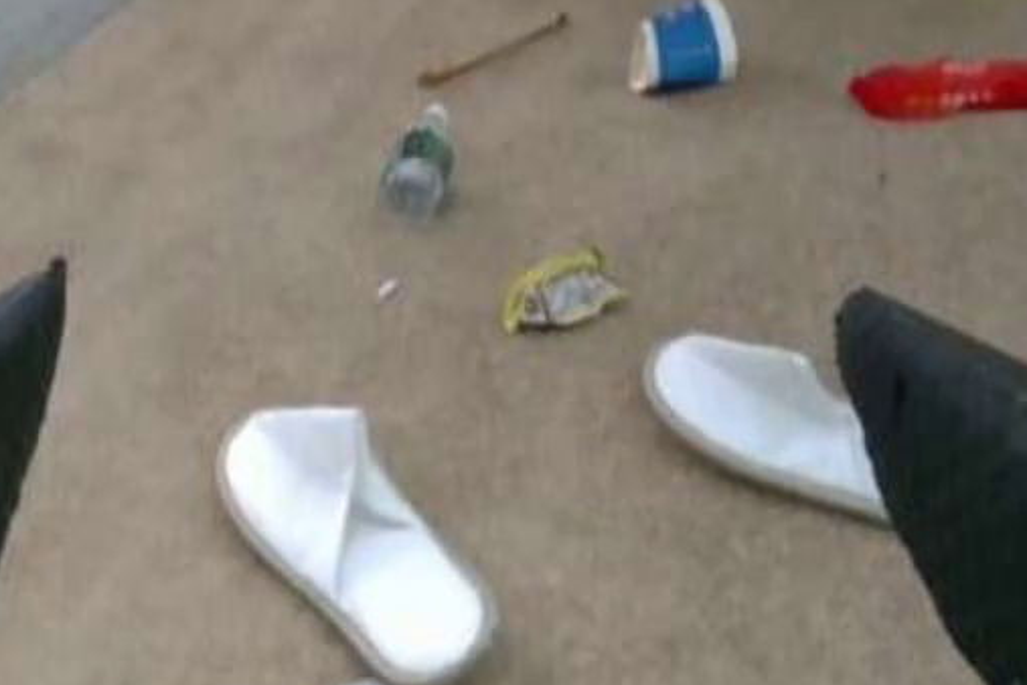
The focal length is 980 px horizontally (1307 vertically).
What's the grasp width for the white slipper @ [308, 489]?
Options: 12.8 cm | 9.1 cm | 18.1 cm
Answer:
9.1 cm
